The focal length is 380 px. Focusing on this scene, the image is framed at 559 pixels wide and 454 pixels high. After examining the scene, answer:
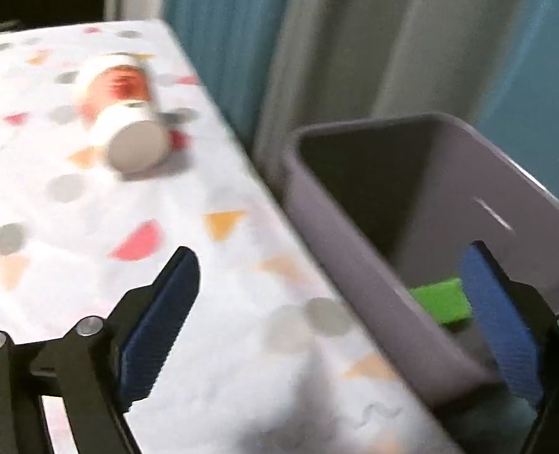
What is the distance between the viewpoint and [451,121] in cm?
35.8

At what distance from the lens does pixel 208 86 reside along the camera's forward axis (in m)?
0.758

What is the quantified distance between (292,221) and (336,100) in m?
0.238

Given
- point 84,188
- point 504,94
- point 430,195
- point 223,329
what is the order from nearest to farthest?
point 223,329, point 84,188, point 504,94, point 430,195

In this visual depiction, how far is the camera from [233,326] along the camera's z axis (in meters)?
0.207

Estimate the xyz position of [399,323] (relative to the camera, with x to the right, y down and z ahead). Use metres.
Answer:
(0.064, 0.055, 0.197)

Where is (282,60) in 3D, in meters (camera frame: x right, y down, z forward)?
(0.001, -0.217, 0.457)

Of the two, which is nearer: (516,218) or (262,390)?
(262,390)

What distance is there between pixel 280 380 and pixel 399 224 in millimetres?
317

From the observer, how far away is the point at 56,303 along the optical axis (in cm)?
18.8

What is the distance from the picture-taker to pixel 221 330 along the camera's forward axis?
0.204 meters

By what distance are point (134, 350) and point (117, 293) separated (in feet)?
0.469

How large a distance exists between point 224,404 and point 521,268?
325 millimetres

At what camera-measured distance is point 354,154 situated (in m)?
0.321

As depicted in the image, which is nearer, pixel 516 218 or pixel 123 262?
pixel 123 262

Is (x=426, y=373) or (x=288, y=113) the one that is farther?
(x=288, y=113)

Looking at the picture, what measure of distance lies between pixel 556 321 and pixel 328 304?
164mm

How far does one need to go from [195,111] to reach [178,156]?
71mm

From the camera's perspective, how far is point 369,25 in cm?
36.9

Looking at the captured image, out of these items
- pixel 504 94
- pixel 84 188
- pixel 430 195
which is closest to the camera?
pixel 84 188

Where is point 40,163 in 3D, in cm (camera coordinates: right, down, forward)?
(-19.4, -4.0, 25.4)

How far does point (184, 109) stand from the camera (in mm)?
343

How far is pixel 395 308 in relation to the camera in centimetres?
19.7
